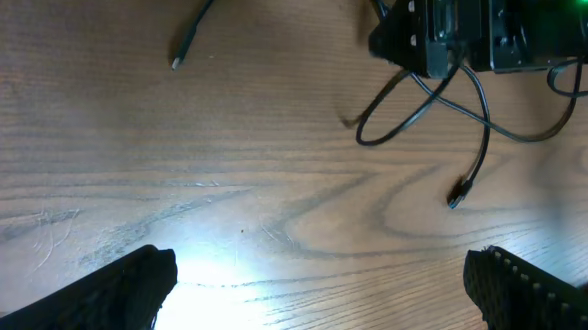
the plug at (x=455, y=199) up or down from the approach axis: Down
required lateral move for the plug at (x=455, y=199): Right
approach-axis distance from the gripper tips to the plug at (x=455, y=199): 21.4 centimeters
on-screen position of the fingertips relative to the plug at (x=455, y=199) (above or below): Below
